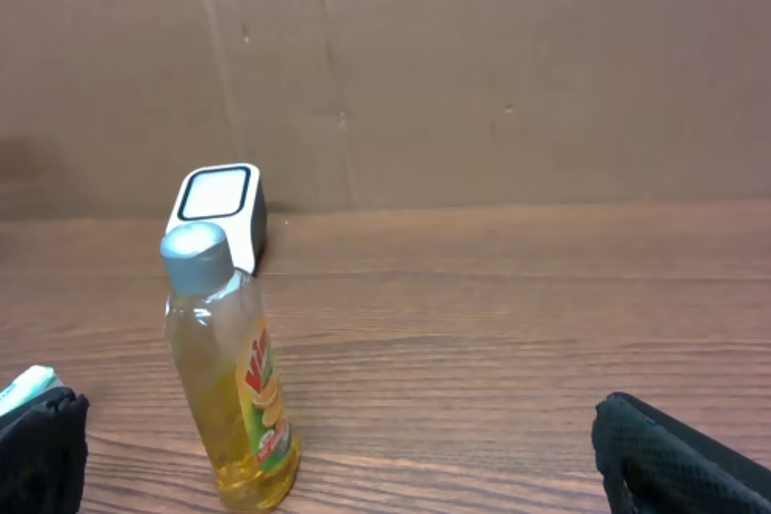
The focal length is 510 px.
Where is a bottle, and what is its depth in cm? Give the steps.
Location: (217, 326)
Edges: (180, 378), (271, 354)
Span in the image = √((271 - 180)² + (378 - 354)²) = 94 px
Actual span ≈ 4.5 cm
Depth = focal length · actual span / span in the image = 510 · 4.5 / 94 = 24.4 cm
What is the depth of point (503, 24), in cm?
52.8
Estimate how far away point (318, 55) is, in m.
0.585
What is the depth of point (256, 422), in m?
0.261
